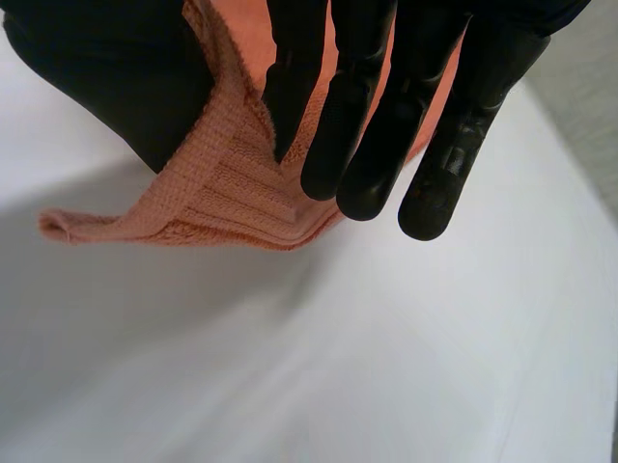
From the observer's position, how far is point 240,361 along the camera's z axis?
17.0 centimetres

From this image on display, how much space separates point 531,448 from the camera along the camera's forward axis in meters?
0.273

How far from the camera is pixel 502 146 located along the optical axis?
437 mm

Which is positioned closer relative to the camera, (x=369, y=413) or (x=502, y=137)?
(x=369, y=413)

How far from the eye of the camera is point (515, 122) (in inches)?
19.63

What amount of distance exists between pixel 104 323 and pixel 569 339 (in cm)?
40.4

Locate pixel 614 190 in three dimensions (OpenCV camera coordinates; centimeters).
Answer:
(49.1, -6.0, 59.8)

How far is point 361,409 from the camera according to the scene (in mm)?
199

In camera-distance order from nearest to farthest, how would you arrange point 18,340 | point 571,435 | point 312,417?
1. point 18,340
2. point 312,417
3. point 571,435

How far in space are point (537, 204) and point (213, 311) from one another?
40.7cm

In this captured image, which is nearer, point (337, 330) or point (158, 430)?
point (158, 430)

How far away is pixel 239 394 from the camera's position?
0.543ft

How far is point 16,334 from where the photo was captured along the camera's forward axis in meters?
0.129

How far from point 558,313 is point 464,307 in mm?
158

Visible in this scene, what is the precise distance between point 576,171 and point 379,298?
54.3cm

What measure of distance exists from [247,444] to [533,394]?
247mm

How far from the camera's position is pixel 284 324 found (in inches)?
7.41

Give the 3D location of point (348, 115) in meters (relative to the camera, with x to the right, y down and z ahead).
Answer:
(0.015, -0.039, 0.132)

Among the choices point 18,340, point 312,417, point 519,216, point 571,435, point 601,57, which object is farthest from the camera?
point 601,57

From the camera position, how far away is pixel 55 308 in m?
0.137

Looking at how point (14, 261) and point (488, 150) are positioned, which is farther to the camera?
point (488, 150)

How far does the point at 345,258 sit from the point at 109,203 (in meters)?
0.129

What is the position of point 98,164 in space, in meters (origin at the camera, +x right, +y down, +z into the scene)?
(-0.089, -0.028, 0.163)
